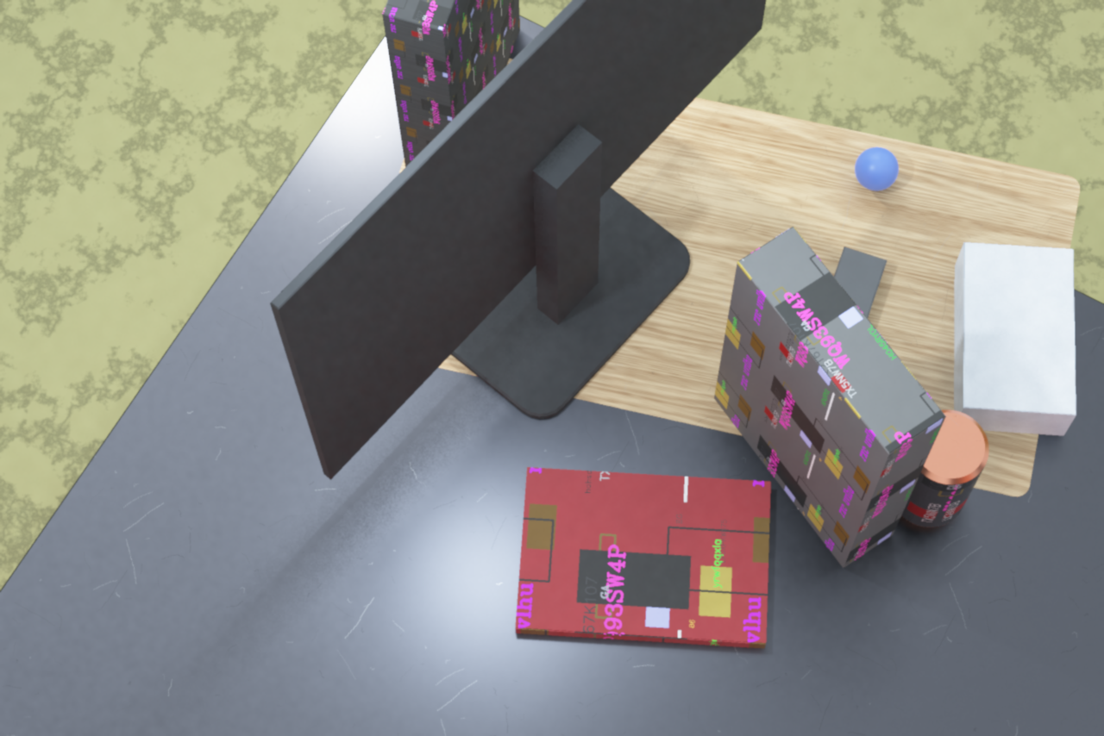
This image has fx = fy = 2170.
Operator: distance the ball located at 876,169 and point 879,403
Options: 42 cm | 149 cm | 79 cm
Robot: 42 cm
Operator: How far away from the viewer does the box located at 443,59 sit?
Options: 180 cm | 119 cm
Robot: 180 cm
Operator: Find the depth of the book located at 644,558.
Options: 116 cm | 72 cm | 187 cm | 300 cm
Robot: 187 cm
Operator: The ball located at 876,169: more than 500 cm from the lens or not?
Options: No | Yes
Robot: No
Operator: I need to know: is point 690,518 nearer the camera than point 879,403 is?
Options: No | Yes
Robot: No
